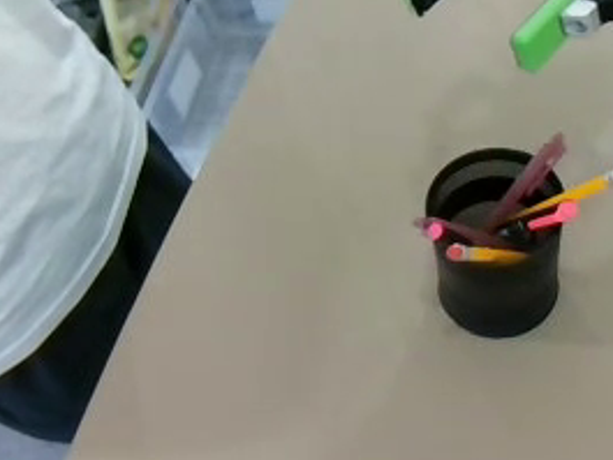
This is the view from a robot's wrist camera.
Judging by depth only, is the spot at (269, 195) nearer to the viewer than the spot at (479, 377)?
No
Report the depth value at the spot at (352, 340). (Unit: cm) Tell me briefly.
The spot at (352, 340) is at a depth of 56.3 cm.
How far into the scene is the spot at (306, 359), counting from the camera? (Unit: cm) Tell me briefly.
Relative to the camera, the spot at (306, 359) sits at a depth of 56.4 cm.
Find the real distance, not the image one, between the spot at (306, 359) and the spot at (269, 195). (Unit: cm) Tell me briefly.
The spot at (306, 359) and the spot at (269, 195) are 14.0 cm apart.
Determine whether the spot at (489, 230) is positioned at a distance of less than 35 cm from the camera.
No
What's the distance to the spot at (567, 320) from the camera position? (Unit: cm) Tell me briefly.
The spot at (567, 320) lies at roughly 53.7 cm from the camera.
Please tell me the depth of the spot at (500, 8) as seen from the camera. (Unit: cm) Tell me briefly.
The depth of the spot at (500, 8) is 69.9 cm.
